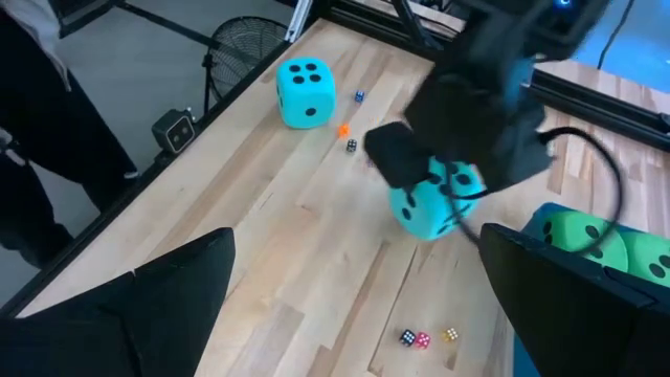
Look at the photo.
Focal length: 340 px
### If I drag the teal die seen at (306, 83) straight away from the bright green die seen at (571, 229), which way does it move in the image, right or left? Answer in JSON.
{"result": "left"}

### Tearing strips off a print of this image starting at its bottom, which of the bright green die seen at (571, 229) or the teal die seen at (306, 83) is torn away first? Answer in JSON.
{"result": "the bright green die"}

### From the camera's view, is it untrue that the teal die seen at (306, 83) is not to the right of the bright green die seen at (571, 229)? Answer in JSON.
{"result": "no"}

